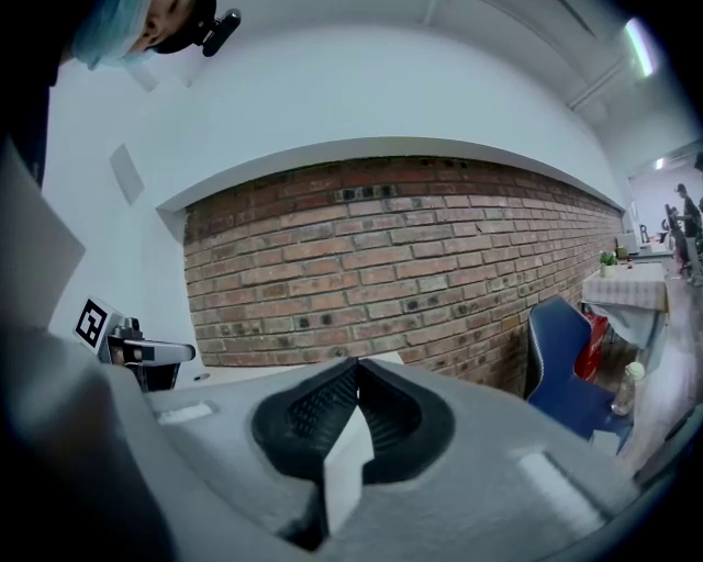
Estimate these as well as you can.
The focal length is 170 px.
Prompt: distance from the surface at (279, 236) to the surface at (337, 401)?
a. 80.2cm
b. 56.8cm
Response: b

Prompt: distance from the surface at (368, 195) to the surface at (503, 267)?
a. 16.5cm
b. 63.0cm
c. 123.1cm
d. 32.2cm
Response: b

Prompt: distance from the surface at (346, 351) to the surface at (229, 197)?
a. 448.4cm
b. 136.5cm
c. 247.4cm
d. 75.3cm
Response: d

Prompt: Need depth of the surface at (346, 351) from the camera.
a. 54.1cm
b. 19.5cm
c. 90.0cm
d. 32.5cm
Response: a

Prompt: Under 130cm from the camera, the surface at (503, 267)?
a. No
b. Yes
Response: b

